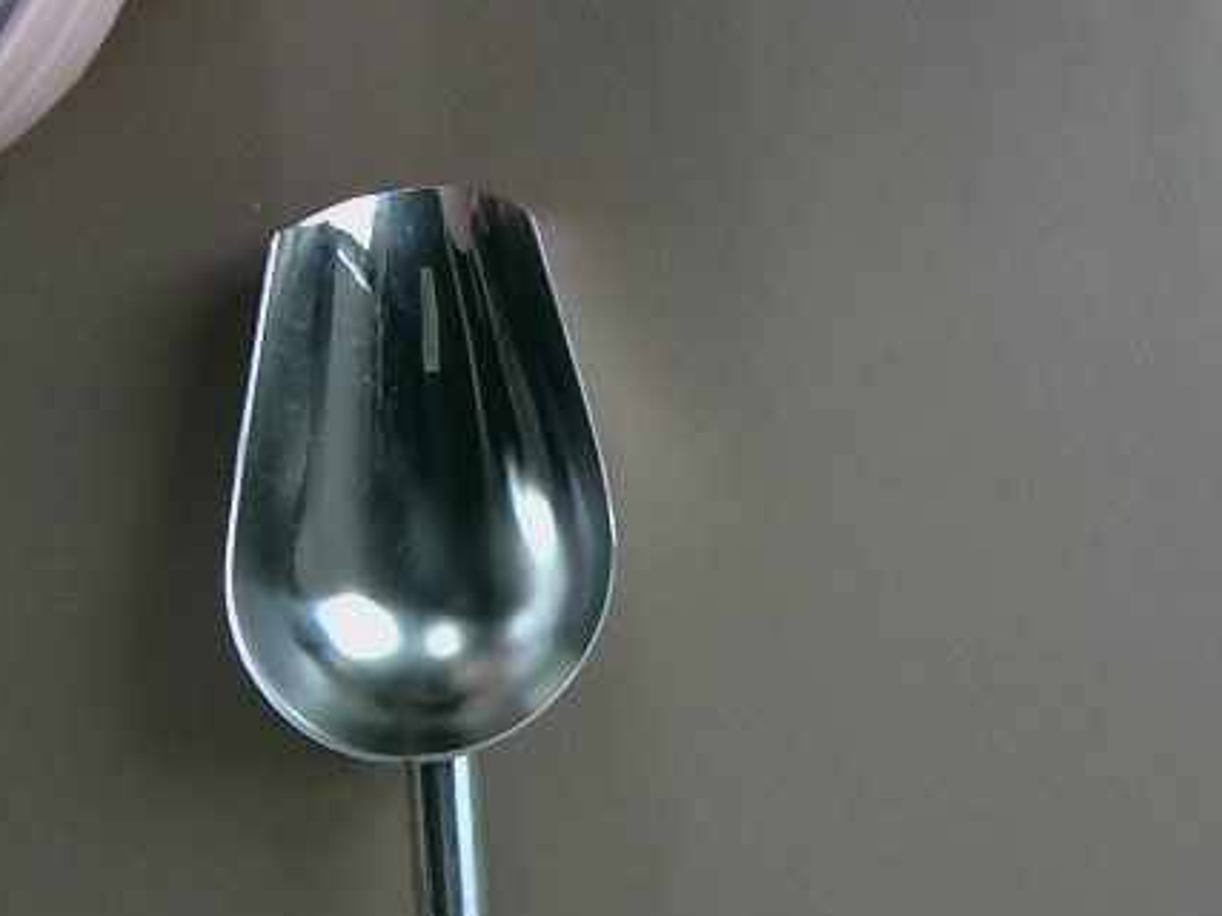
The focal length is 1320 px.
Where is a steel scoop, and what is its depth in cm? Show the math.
Location: (416, 568)
Edges: (419, 190), (419, 894)
Size in pixels = 894 - 190 = 704 px
True size: about 18.3 cm
Depth = focal length * true size / size in pixels = 1320 * 18.3 / 704 = 34.3 cm
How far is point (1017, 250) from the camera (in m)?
0.368
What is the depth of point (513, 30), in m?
0.368
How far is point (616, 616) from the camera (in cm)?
37.0
